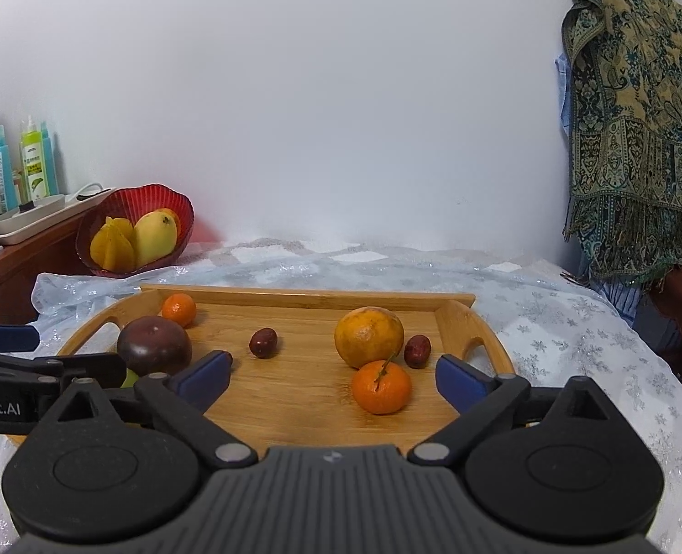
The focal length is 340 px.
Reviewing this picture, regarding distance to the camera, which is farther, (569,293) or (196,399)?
(569,293)

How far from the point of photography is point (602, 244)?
42.1cm

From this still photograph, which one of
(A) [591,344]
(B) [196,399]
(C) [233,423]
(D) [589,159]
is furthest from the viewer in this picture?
(D) [589,159]

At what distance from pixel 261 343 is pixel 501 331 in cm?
23.7

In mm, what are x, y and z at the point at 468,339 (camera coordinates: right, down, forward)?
(106, 52, 266)

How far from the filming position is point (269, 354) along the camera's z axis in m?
0.28

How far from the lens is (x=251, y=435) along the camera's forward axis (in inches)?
8.05

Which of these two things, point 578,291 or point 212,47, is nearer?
point 578,291

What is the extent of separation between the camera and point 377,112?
0.54 m

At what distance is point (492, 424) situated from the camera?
2.62 inches

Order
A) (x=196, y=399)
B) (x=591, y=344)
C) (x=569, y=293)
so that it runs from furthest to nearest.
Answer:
(x=569, y=293), (x=591, y=344), (x=196, y=399)

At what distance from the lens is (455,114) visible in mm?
525

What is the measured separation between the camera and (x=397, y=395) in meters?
0.21

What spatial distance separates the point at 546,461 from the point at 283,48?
2.084ft

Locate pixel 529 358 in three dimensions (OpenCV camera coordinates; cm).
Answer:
(17.4, 7.6, 27.3)

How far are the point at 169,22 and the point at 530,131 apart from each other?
72.7 centimetres

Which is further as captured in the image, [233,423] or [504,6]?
[504,6]

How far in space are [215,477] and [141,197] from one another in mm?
647

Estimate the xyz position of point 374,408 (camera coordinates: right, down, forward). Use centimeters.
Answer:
(2.2, 8.7, 21.3)

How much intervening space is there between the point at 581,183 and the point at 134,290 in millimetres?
740

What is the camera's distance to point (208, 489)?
4.4 centimetres

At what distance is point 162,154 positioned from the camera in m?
0.58

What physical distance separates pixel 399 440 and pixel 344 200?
478mm
